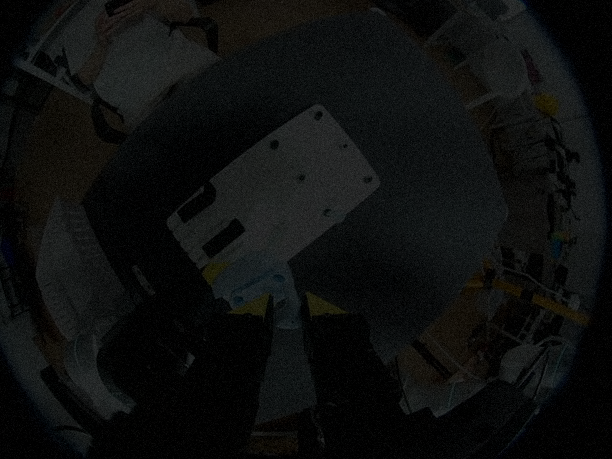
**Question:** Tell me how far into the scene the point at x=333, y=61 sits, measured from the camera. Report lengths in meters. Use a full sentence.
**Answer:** The z-distance from the camera to the point at x=333, y=61 is 0.276 m.

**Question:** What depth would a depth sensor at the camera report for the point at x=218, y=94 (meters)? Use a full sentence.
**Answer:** The picture puts the point at x=218, y=94 at a depth of 0.264 m.

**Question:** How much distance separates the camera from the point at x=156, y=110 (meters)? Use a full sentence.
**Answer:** Looking through the camera, the point at x=156, y=110 is about 0.255 m away.

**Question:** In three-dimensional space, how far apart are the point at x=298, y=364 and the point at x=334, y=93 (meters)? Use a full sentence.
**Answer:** The direct distance between the point at x=298, y=364 and the point at x=334, y=93 works out to 0.478 m.

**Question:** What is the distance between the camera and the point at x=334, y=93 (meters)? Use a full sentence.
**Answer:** In camera coordinates, the point at x=334, y=93 has a depth of 0.281 m.

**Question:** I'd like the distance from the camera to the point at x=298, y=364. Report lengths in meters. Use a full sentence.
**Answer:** Along the camera's viewing axis, the point at x=298, y=364 is 0.304 m out.

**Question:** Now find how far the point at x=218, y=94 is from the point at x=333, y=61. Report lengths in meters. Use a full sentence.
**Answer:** As the crow flies, the point at x=333, y=61 to the point at x=218, y=94 is 0.211 m.

